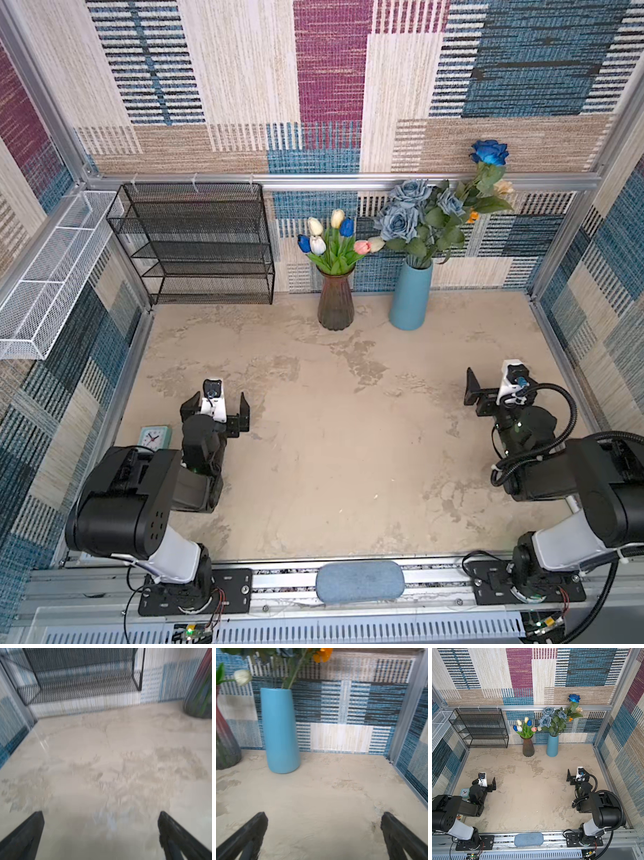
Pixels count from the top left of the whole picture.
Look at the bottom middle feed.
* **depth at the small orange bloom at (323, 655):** 0.318 metres
